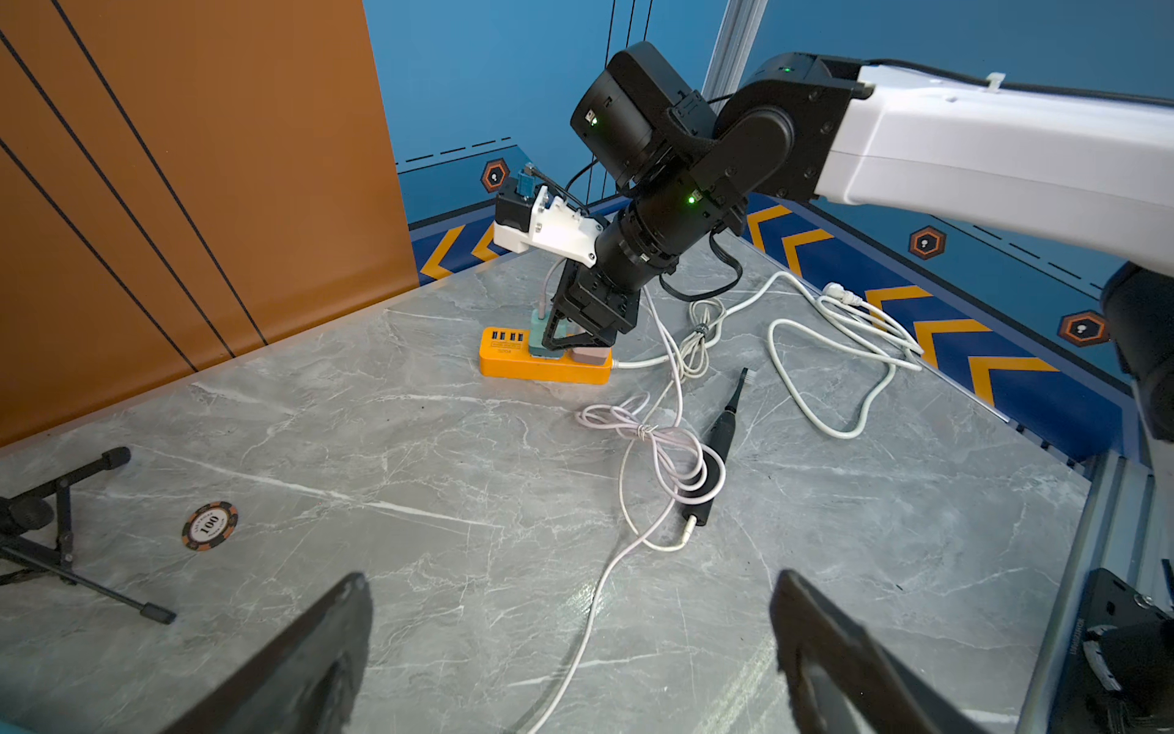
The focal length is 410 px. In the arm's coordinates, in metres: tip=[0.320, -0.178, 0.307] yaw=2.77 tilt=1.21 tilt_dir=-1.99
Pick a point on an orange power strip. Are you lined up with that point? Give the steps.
Orange power strip: pixel (507, 360)
Spot straight below the gripper: (528, 709)
Gap right in the picture ≈ -0.047 m
Gap up in the picture ≈ 0.295 m
Picture right, in the arm's axes = (cos(yaw), sin(yaw)) = (cos(2.77), sin(2.77)) = (-0.932, 0.363)
Picture up, in the arm's axes = (-sin(yaw), cos(yaw)) = (-0.363, -0.932)
Move = gap right × picture right + gap up × picture up = -0.047 × (-0.932, 0.363) + 0.295 × (-0.363, -0.932) = (-0.063, -0.292) m
New position = tip + move = (0.320, -0.178) + (-0.063, -0.292) = (0.257, -0.470) m
Length of the move = √((-0.063)² + (-0.292)²) = 0.299 m
Lined up (within 0.02 m)? 0.299 ≥ 0.02, so no
